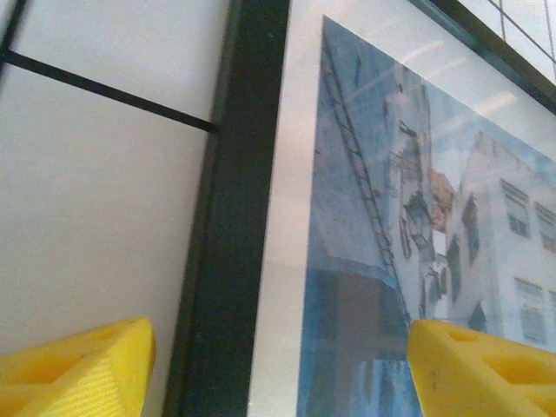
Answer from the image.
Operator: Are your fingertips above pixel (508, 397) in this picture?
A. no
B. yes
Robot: B
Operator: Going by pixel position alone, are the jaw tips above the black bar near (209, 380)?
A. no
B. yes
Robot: B
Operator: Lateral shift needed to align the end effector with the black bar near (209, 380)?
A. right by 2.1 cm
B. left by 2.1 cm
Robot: B
